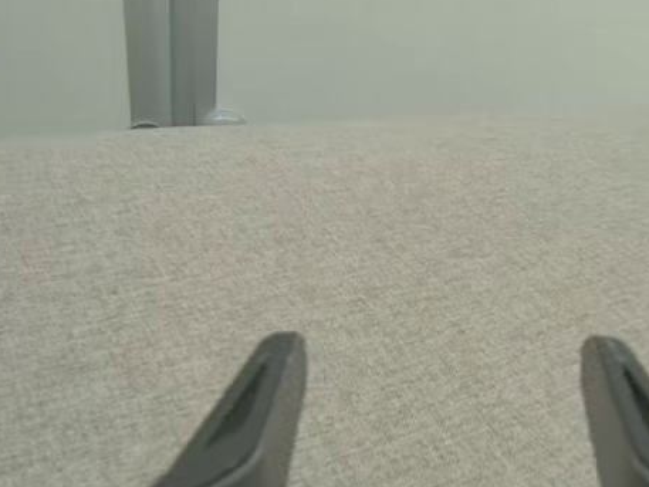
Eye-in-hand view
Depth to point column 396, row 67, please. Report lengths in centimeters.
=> 69.0 centimeters
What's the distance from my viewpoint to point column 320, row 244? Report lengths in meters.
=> 0.225 meters
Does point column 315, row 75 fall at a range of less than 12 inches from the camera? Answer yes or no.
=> no
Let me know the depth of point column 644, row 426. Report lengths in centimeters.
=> 8.0 centimeters
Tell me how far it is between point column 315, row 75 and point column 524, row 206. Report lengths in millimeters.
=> 424 millimeters
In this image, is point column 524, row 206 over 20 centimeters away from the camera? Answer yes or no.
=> yes
